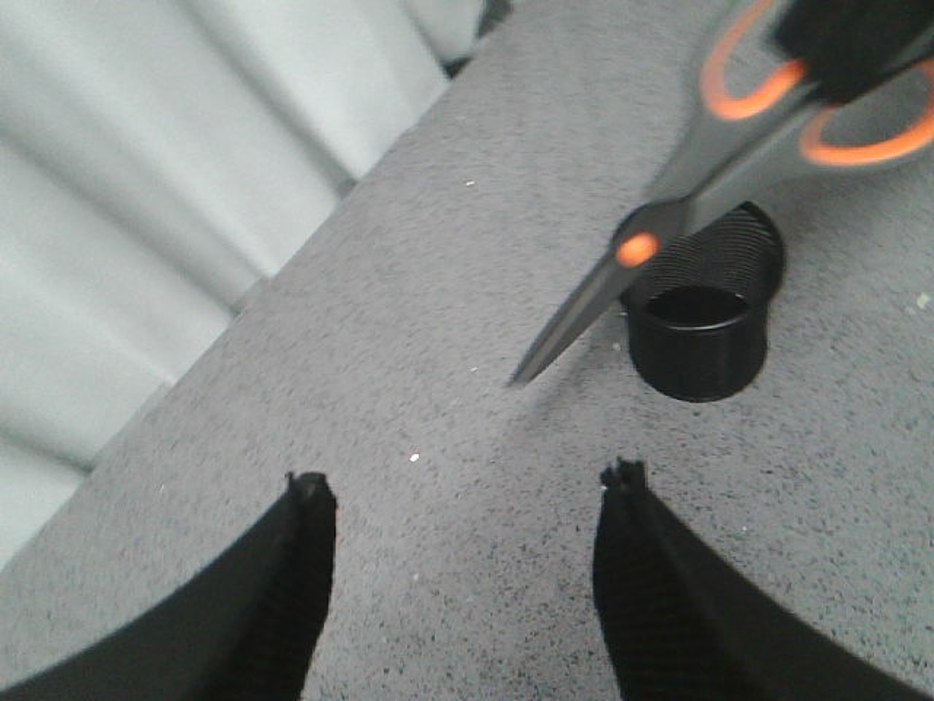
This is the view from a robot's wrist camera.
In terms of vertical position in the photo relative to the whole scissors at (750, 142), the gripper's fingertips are further down.
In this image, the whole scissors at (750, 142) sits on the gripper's right.
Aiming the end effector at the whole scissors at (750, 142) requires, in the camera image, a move up.
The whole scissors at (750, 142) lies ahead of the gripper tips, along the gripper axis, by 13 centimetres.
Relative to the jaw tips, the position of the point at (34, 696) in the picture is lower.
